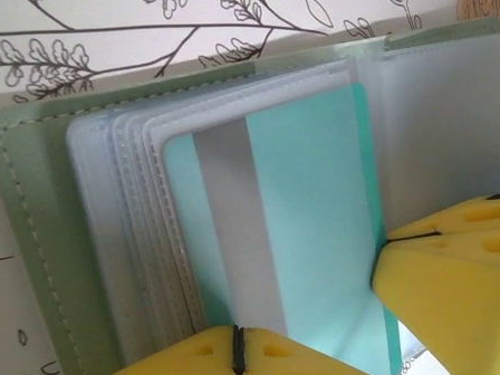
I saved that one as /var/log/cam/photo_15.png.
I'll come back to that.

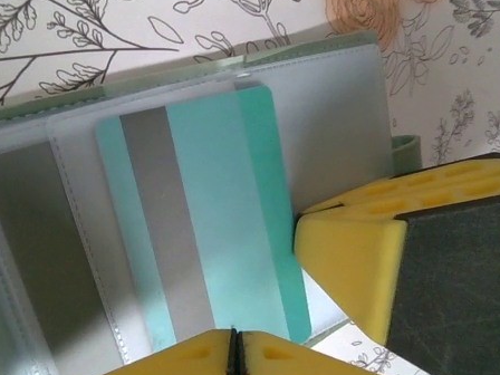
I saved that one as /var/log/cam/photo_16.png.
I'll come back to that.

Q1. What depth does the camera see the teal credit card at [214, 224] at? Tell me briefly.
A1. Approximately 4.8 in.

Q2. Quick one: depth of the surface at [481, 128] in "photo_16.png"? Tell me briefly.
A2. Close to 8.5 in.

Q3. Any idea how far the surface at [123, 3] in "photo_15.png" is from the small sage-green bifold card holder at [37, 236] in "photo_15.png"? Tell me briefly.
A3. Close to 1.9 in.

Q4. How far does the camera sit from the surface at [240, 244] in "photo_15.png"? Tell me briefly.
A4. 3.7 in.

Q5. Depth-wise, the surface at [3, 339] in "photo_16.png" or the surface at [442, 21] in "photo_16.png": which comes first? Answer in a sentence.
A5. The surface at [3, 339] in "photo_16.png" is nearer.

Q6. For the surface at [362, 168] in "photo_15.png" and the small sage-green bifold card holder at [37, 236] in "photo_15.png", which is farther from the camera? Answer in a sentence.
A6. The surface at [362, 168] in "photo_15.png" is more distant.

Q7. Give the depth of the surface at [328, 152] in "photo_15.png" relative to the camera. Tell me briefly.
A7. Estimated at 4.2 in.

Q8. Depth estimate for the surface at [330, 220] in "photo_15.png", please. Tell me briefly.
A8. Roughly 4.3 in.

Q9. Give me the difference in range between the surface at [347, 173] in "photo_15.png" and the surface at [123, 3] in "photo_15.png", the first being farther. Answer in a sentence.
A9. It's 1.0 in deeper.

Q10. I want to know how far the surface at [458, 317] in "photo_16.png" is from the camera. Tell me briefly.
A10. About 4.3 in.

